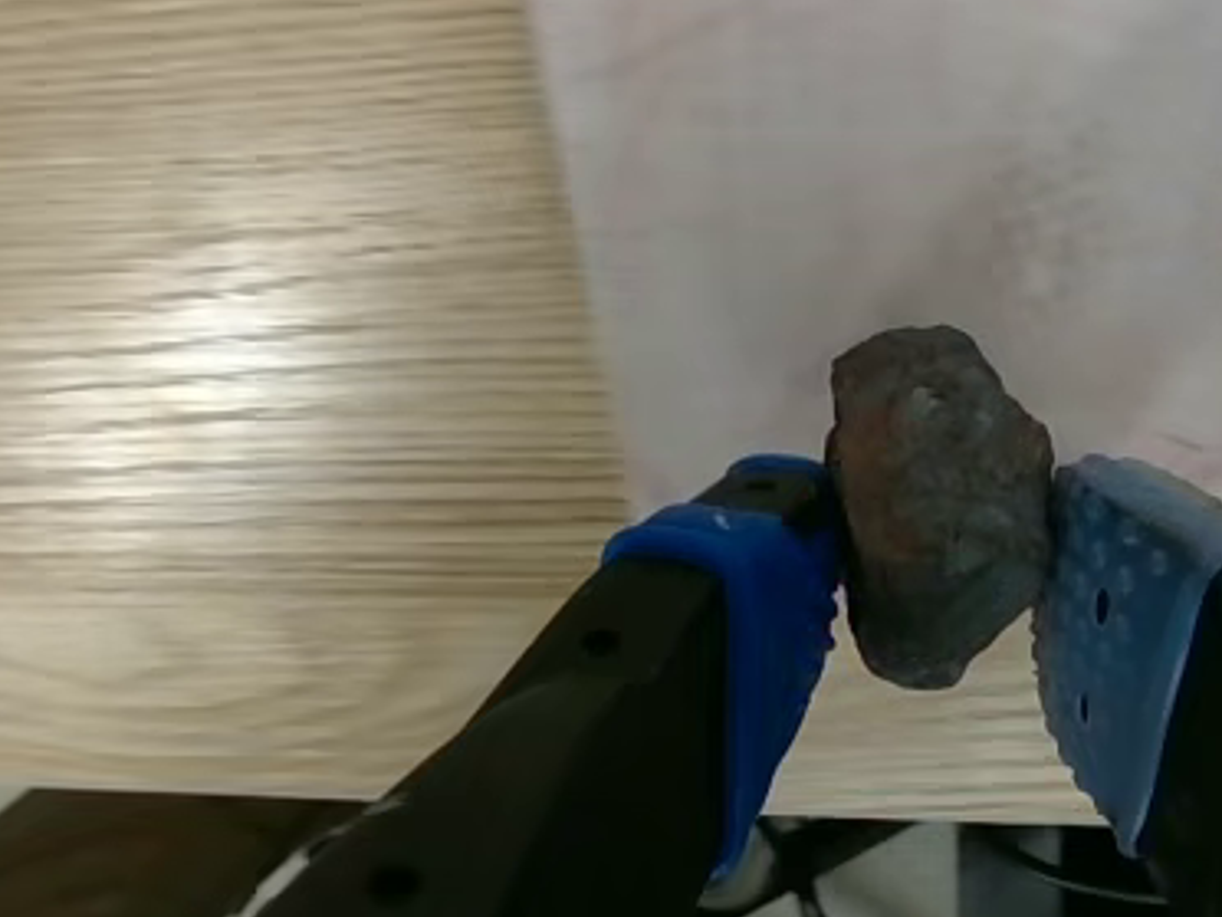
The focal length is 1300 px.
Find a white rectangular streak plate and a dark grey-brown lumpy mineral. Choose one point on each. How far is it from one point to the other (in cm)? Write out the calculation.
White rectangular streak plate: pixel (947, 50), depth ≈ 10.4 cm
Dark grey-brown lumpy mineral: pixel (937, 504), depth ≈ 12.8 cm
Offset across the image ≈ 3.7 cm
Depth offset = 12.8 − 10.4 = 2.4 cm
Straight-line distance = √(offset across the image² + depth offset²) = √(3.7² + 2.4²) = 4.4 cm
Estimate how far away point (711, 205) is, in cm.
11.4
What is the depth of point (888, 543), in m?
0.131
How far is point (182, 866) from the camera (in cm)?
62.7
